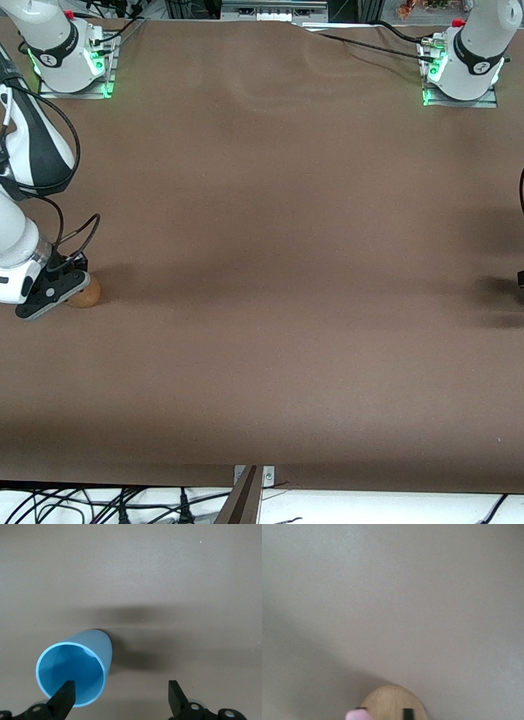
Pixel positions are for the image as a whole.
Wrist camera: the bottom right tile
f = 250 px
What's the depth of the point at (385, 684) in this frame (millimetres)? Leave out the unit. 286
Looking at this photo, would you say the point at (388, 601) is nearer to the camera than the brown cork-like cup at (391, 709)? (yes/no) No
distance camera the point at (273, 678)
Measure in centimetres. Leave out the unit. 28.6
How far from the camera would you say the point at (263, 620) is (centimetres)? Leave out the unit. 28.5
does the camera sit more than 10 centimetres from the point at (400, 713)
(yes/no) Yes
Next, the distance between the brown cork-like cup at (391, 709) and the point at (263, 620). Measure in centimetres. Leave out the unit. 17.9
